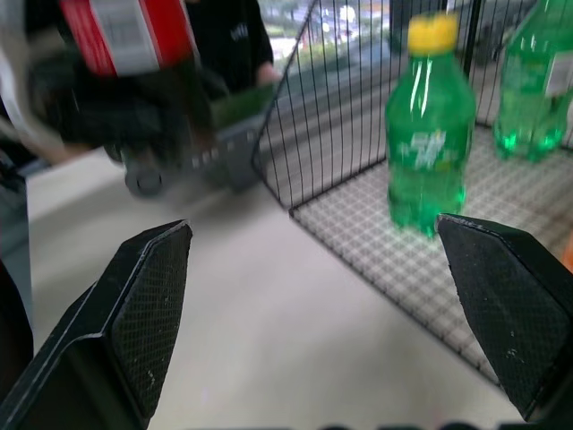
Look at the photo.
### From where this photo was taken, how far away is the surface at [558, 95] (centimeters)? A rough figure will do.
29 cm from the camera.

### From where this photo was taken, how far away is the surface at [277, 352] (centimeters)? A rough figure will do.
23 cm from the camera.

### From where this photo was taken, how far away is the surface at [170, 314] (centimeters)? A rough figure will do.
8 cm from the camera.

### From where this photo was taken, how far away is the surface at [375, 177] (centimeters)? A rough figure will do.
36 cm from the camera.

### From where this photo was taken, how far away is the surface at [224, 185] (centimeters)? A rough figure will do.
40 cm from the camera.

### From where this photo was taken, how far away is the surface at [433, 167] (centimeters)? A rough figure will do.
25 cm from the camera.

